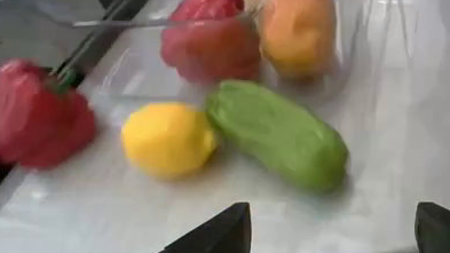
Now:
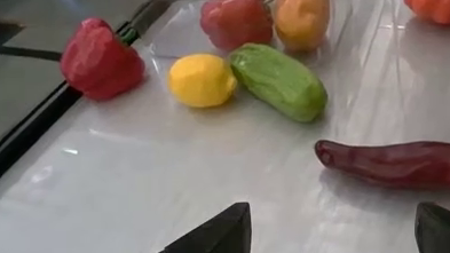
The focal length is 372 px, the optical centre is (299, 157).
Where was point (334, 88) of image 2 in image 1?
[353, 131]
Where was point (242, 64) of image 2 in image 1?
[222, 114]
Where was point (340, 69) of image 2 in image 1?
[357, 100]
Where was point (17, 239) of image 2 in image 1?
out of view
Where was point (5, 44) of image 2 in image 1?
out of view
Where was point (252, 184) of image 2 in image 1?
out of view
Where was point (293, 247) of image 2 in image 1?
out of view
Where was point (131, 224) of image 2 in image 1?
out of view
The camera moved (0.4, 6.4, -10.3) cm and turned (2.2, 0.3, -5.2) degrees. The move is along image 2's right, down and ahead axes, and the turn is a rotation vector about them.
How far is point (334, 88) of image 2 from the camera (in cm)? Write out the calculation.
In image 1: (353, 131)
Lens distortion: small
With the camera's turn undone = (353, 131) rotated by (-2.2, -0.3, 5.2) degrees = (352, 150)
Shift in y = 150 - 88 = 62 px
Pixels from centre = 150 - 157 = -7 px
Depth = (focal length * move down - pixels from centre * move ahead) / shift = (372 * 6.4 - (-7) * (-10.3)) / 62 = (2380.8 - 72.1) / 62 = 2308.7 / 62 = 37.2 cm
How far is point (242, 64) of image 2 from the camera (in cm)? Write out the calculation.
In image 1: (222, 114)
Lens distortion: small
With the camera's turn undone = (222, 114) rotated by (-2.2, -0.3, 5.2) degrees = (224, 122)
Shift in y = 122 - 64 = 58 px
Pixels from centre = 122 - 157 = -35 px
Depth = (focal length * move down - pixels from centre * move ahead) / shift = (372 * 6.4 - (-35) * (-10.3)) / 58 = (2380.8 - 360.5) / 58 = 2020.3 / 58 = 34.8 cm
